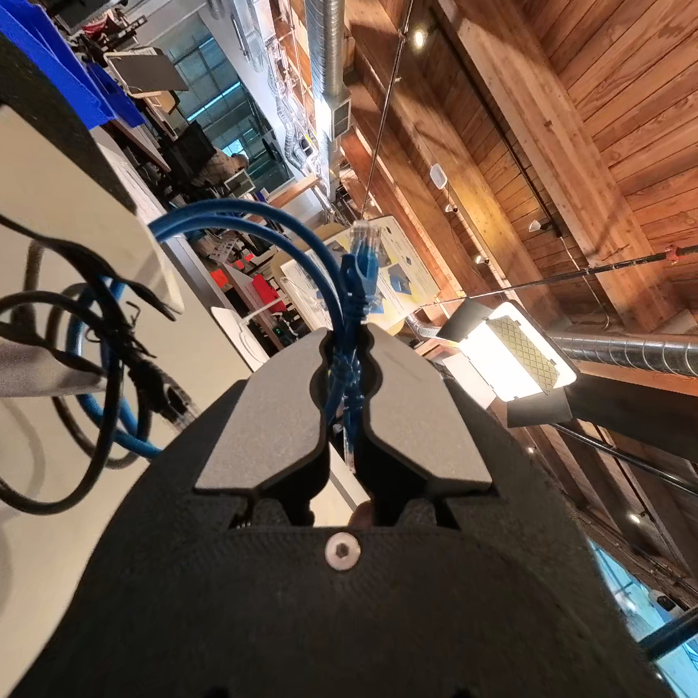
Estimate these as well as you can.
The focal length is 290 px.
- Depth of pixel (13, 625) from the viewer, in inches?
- 5.4 inches
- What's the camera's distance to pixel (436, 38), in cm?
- 284.1 centimetres
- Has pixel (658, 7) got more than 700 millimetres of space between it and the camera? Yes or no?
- Yes
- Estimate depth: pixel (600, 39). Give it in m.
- 1.833 metres
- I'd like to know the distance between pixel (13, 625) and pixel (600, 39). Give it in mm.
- 3184 millimetres
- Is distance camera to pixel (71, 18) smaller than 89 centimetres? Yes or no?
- No
